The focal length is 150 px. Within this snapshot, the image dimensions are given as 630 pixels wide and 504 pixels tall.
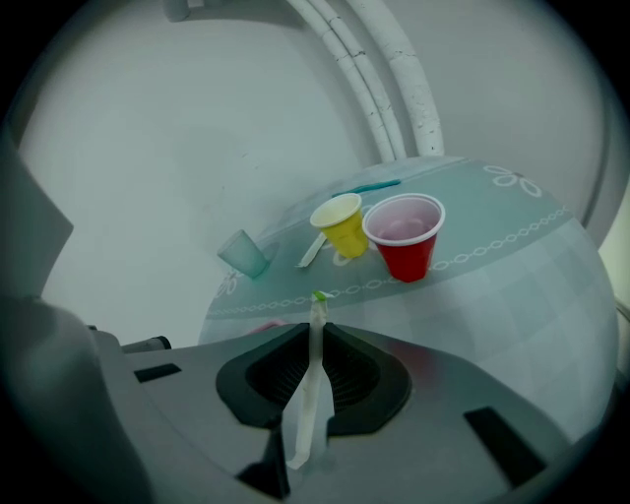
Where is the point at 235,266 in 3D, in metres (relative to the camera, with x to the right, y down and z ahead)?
(-0.171, 0.033, 0.298)

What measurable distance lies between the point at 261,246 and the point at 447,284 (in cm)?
44.8

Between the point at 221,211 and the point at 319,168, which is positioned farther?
the point at 319,168

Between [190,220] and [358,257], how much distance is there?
0.734 metres

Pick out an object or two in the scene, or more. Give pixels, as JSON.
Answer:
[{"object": "table", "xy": [511, 285]}]

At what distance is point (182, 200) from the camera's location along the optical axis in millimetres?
510

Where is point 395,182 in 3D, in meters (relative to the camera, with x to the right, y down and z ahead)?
(0.189, -0.162, 0.312)

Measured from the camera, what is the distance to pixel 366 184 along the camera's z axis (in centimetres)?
38.4

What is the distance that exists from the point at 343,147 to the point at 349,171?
0.138 m

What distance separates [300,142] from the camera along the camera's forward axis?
2.011 feet

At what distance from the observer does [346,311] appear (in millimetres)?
168

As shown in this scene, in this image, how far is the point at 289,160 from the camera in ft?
2.073

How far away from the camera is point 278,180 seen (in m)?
0.649

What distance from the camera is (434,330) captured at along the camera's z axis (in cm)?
10.6

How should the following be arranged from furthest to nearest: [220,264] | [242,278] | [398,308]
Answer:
[220,264]
[242,278]
[398,308]

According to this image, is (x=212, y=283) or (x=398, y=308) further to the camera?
(x=212, y=283)

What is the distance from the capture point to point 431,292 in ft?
0.426

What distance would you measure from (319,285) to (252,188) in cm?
59.9
